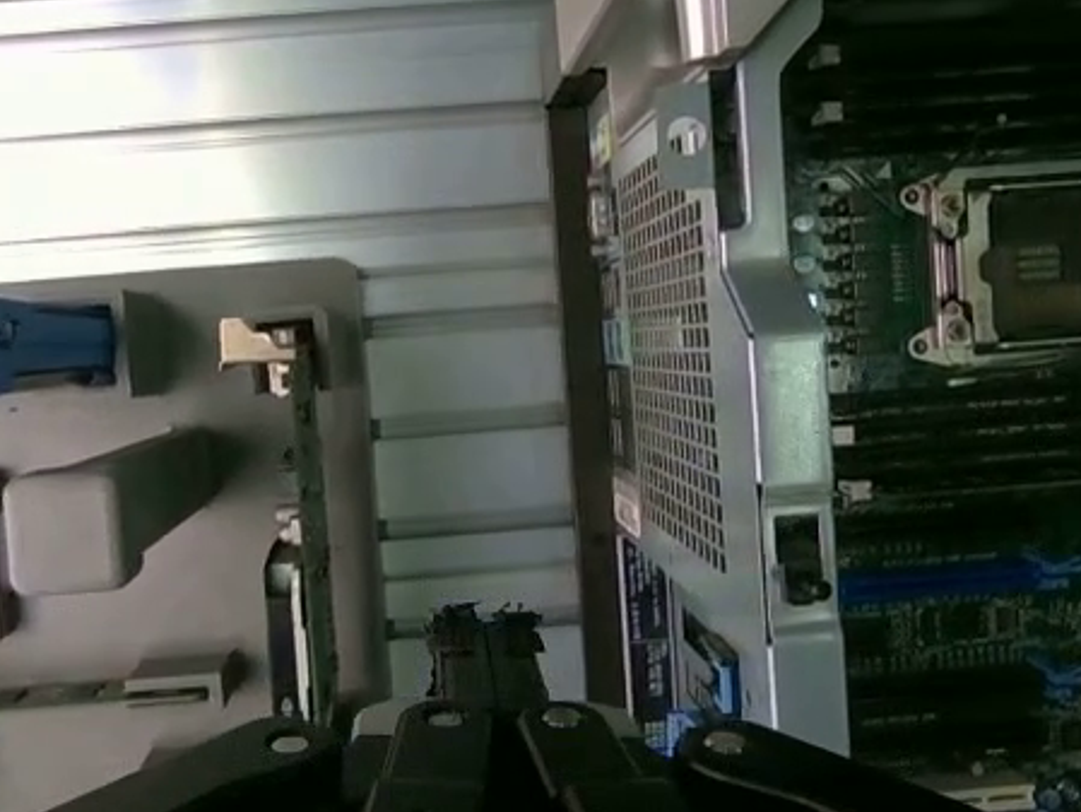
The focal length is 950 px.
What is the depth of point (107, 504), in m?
0.226
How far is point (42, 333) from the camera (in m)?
0.267
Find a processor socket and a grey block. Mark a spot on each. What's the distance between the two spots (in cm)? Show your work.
Processor socket: at (1041, 246), depth ≈ 35.3 cm
Grey block: at (83, 524), depth ≈ 22.6 cm
Gap in the image plane ≈ 32.3 cm
Depth gap = 35.3 - 22.6 = 12.7 cm
Total distance = sqrt(gap in the image plane^2 + depth gap^2) = sqrt(32.3^2 + 12.7^2) = 34.7 cm
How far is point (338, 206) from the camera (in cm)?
36.9
